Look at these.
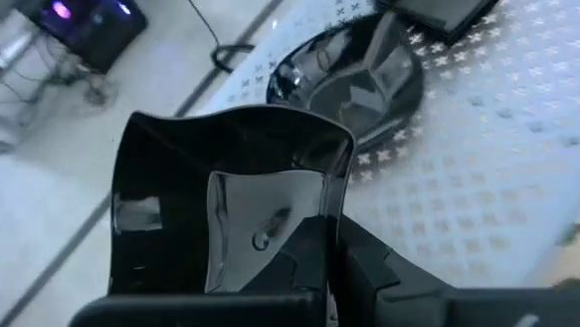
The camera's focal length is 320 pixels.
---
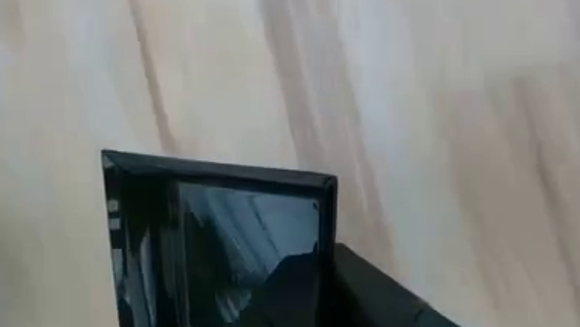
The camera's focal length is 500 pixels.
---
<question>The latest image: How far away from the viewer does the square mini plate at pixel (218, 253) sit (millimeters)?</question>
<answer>124</answer>
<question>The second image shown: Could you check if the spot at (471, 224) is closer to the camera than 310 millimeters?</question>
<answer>yes</answer>
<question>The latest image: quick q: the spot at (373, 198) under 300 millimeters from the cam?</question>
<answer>yes</answer>
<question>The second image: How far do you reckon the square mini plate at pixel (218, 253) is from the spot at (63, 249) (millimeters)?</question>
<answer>90</answer>
